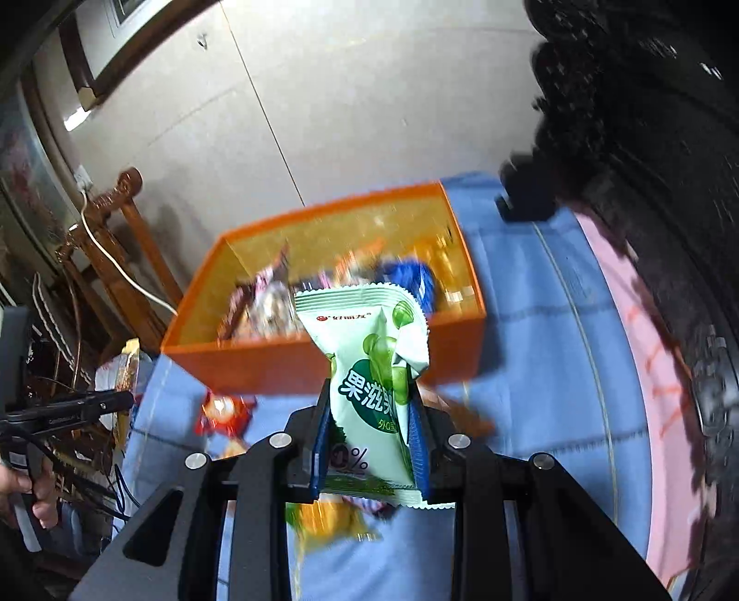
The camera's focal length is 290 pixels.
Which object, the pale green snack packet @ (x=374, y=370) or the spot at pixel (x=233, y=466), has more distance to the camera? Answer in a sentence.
The more distant is the pale green snack packet @ (x=374, y=370).
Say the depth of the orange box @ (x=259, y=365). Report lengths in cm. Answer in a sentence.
The depth is 25.5 cm.
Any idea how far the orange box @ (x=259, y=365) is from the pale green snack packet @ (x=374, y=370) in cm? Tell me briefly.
roughly 19.1 cm
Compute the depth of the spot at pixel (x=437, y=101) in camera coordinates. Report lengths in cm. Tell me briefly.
Roughly 35.4 cm.
